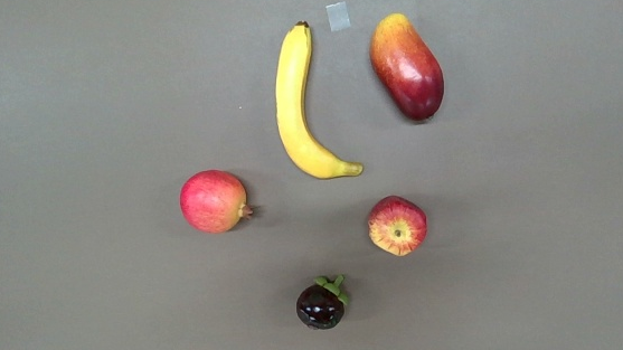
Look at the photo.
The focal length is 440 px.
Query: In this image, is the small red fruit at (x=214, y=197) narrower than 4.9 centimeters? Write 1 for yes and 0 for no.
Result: 0
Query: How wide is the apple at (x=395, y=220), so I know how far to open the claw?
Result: 7.0 centimeters
